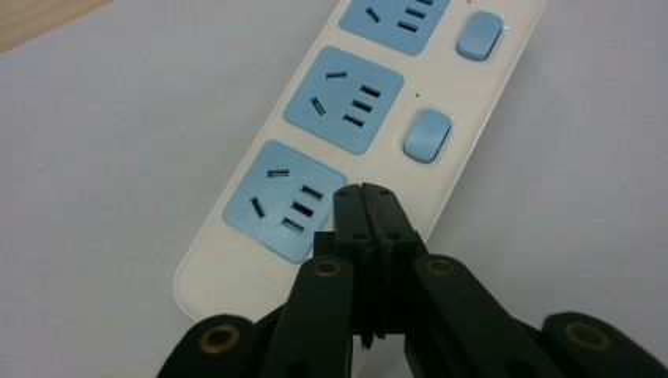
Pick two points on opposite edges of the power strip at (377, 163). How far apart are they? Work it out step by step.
Physical size ≈ 6.9 cm
Endpoints: (278, 104), (444, 204)
Apparent size = √((444 - 278)² + (204 - 104)²) = 194 px
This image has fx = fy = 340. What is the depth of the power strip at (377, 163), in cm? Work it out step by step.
Depth = focal length · physical size / apparent size = 340 · 6.9 / 194 = 12.1 cm
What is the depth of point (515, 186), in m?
0.14
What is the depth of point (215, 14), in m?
0.18
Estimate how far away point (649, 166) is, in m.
0.13
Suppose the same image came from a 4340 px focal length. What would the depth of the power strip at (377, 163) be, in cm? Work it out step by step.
Depth = focal length · physical size / apparent size = 4340 · 6.9 / 194 = 154.4 cm
